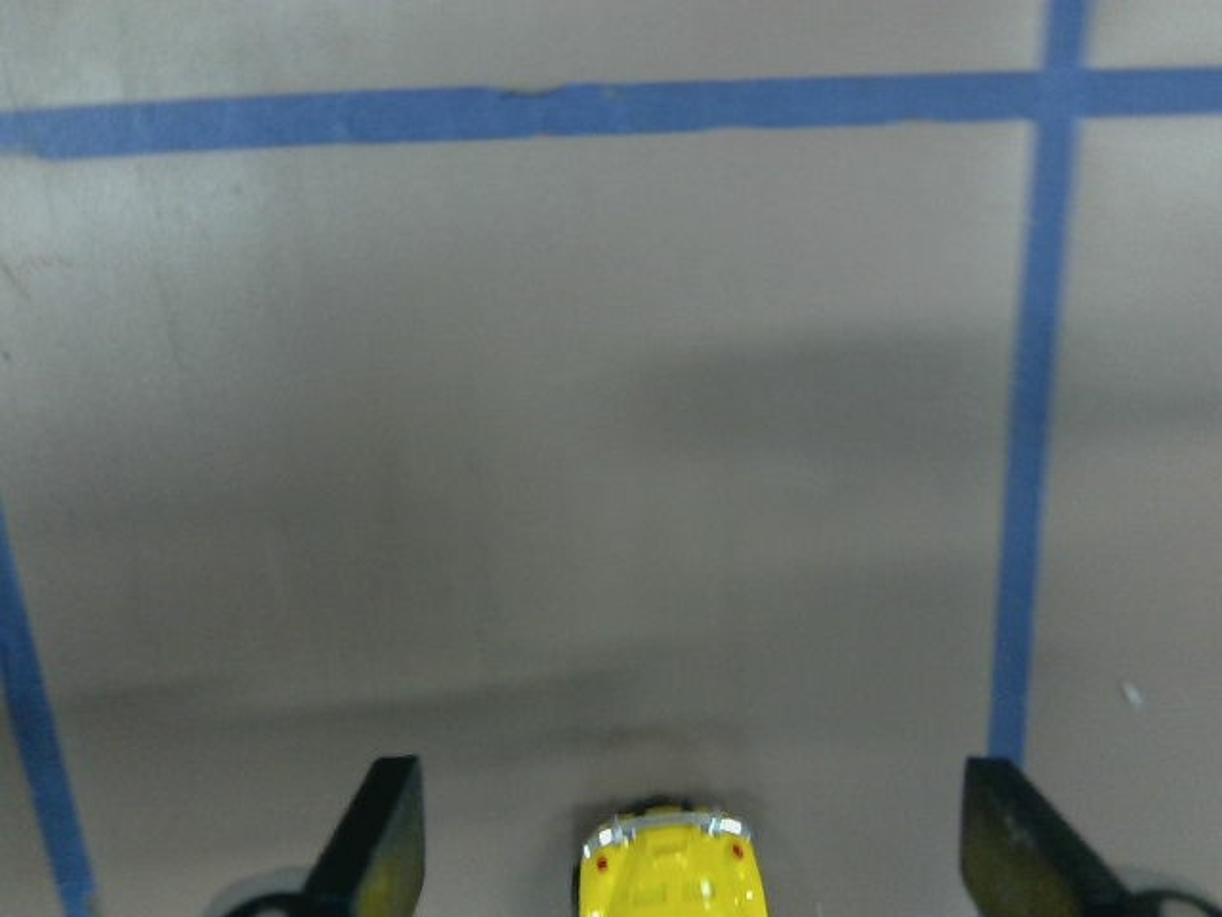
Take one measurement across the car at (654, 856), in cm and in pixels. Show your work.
Actual span ≈ 4.3 cm
Edges: (579, 856), (757, 856)
Apparent span = 757 - 579 = 178 px
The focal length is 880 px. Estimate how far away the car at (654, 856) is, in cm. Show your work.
Distance = focal length · actual span / apparent span = 880 · 4.3 / 178 = 21.3 cm
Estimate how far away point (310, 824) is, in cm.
22.3
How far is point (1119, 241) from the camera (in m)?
0.201
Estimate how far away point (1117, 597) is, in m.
0.223
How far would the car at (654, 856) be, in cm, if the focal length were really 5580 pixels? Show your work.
Distance = focal length · actual span / apparent span = 5580 · 4.3 / 178 = 134.8 cm
